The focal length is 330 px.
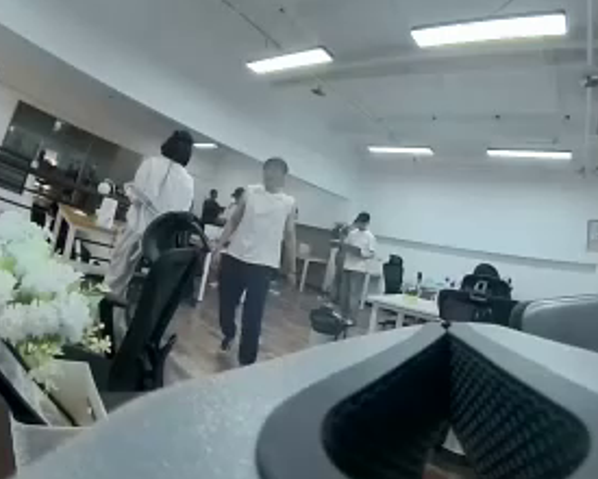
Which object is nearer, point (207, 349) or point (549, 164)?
point (207, 349)

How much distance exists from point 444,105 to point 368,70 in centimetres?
123.8

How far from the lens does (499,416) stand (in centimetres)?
7.2

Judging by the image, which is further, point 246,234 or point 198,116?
point 198,116

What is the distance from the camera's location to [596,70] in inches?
80.86

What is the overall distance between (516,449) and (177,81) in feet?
16.539

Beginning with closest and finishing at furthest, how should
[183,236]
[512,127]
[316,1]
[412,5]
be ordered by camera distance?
[183,236] < [412,5] < [316,1] < [512,127]

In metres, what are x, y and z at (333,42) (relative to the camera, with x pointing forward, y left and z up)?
(3.824, -0.282, 2.478)

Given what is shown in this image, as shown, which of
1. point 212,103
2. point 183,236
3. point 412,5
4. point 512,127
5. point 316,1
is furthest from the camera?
point 212,103

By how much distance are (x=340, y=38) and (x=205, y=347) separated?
3661 mm

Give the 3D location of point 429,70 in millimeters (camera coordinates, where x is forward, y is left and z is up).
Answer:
(3369, -1428, 2004)

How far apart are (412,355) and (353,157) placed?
6.402m

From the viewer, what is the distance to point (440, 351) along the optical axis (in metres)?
0.099

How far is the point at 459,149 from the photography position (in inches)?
194.57

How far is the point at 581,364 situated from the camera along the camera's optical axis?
0.184 ft

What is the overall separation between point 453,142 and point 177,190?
437.3cm

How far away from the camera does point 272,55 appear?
133.17 inches

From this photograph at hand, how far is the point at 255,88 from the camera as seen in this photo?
5.105 metres

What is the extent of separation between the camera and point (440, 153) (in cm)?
517.2

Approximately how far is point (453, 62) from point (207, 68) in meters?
3.365

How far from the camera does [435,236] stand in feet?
16.801

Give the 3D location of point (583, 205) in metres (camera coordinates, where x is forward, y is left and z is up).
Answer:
(3.681, -4.169, 0.327)

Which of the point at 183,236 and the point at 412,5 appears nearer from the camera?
the point at 183,236
